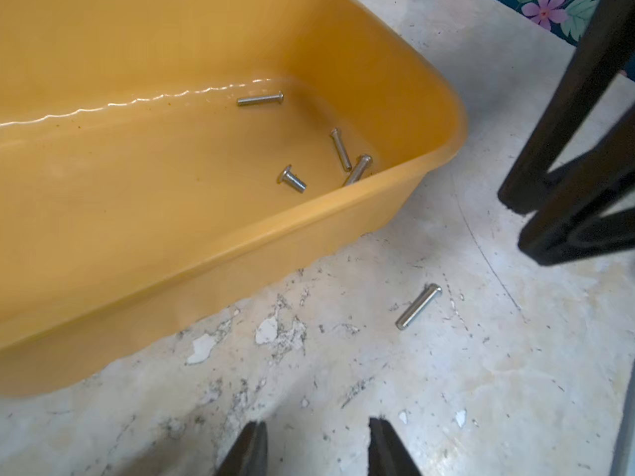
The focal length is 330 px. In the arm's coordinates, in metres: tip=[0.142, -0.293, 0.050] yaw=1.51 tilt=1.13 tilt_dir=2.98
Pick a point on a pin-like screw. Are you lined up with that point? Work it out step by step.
Pin-like screw: at (273, 97)
Where the gripper would land if it went straight down: (300, 455)
Error right in the picture ≈ -0.029 m
Error up in the picture ≈ 0.199 m
Picture right, in the arm's axes = (cos(yaw), sin(yaw)) = (cos(1.51), sin(1.51)) = (0.061, 0.998)
Picture up, in the arm's axes = (-sin(yaw), cos(yaw)) = (-0.998, 0.061)
Move = error right · picture right + error up · picture up = -0.029 · (0.061, 0.998) + 0.199 · (-0.998, 0.061) = (-0.200, -0.017) m
Goal = tip + move = (0.142, -0.293) + (-0.200, -0.017) = (-0.058, -0.310) m
Distance to move = √((-0.200)² + (-0.017)²) = 0.201 m
Lined up (within 0.02 m)? 0.201 ≥ 0.02, so no
